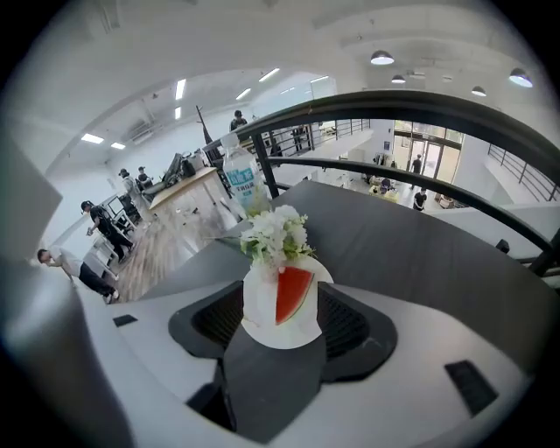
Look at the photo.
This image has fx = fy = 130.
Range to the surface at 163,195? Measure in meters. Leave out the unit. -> 1.200
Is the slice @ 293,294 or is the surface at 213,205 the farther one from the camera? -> surface at 213,205
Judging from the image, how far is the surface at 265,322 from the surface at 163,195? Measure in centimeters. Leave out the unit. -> 172.6
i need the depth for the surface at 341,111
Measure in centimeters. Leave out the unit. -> 31.1
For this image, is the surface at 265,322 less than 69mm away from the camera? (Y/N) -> N
